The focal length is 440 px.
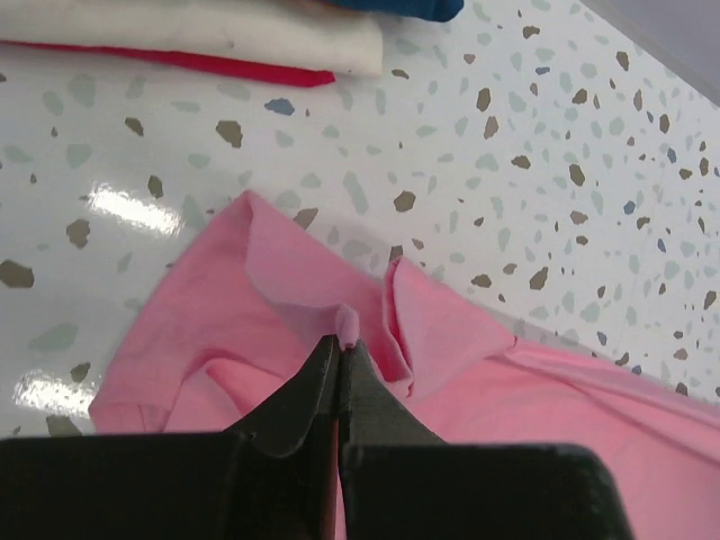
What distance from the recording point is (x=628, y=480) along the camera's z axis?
42.2 cm

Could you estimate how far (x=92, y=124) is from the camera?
255 millimetres

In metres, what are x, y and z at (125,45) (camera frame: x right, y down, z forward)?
(-0.127, -0.120, 0.227)

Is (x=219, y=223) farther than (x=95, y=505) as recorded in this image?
Yes

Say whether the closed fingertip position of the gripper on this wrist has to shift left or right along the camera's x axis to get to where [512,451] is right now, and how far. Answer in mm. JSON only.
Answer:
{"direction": "right", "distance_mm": 19}

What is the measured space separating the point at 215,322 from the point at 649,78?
1.496ft

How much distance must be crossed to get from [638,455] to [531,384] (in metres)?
0.155

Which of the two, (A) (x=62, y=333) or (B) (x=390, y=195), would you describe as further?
(B) (x=390, y=195)

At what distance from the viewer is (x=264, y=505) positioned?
47mm

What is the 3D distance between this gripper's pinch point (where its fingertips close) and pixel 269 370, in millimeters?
145

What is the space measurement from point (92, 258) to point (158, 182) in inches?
2.30

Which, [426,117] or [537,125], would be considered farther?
[537,125]

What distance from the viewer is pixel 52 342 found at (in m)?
0.248

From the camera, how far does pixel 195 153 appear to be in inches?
10.84

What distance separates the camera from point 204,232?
0.274m

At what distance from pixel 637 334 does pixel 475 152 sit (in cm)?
24.2

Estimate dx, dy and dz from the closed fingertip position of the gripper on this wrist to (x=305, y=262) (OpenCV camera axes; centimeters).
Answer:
(-3.2, -3.1, 13.5)

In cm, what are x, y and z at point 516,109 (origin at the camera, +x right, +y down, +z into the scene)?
(12.5, -13.7, 36.5)

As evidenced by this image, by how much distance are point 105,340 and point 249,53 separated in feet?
0.617

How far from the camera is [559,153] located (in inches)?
15.04

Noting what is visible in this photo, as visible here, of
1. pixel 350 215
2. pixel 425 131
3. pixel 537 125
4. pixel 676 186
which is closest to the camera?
pixel 350 215

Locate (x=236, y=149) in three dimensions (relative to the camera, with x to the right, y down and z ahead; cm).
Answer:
(-8.5, -8.1, 28.5)

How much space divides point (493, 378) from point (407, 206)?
0.516 feet

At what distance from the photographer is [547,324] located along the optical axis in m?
0.377

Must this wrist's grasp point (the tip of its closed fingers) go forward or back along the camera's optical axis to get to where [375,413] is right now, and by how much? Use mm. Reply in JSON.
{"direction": "back", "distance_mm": 64}

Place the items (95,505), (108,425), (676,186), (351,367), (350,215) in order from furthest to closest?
(676,186) → (350,215) → (108,425) → (351,367) → (95,505)

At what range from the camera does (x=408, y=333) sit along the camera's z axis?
280 mm
